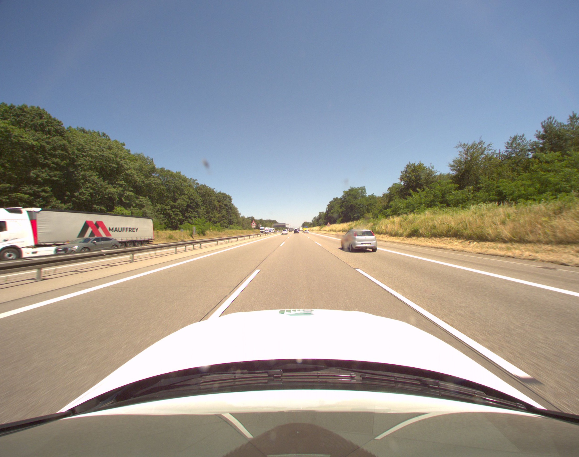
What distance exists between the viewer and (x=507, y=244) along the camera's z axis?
11.9 metres

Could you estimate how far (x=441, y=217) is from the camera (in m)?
20.5

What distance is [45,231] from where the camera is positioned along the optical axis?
56.9 feet

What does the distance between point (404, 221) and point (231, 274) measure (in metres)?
25.5

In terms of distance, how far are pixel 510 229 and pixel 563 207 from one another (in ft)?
7.45

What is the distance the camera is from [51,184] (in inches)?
1521

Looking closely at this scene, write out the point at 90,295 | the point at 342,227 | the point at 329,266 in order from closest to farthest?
the point at 90,295
the point at 329,266
the point at 342,227

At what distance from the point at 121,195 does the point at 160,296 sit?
194 ft

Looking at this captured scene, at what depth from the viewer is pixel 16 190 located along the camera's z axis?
3739 cm

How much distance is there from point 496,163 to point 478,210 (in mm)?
31695

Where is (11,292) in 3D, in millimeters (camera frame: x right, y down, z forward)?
(-7230, 1654, 5563)

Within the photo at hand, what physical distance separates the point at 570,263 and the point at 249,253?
14389 mm

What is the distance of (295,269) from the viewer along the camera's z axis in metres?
8.19

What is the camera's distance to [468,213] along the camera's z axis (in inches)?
691

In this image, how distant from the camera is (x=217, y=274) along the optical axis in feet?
24.2

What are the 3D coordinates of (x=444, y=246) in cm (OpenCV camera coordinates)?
(1032, 130, 1484)

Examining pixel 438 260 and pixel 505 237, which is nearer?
pixel 438 260

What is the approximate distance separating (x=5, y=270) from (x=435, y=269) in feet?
43.0

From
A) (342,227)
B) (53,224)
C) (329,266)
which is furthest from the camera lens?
(342,227)

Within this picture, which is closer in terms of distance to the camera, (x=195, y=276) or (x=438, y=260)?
(x=195, y=276)

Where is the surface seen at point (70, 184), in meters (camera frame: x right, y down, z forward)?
(-44.17, -8.29, 42.90)

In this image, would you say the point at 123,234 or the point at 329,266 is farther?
the point at 123,234

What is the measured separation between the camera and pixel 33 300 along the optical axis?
484 cm
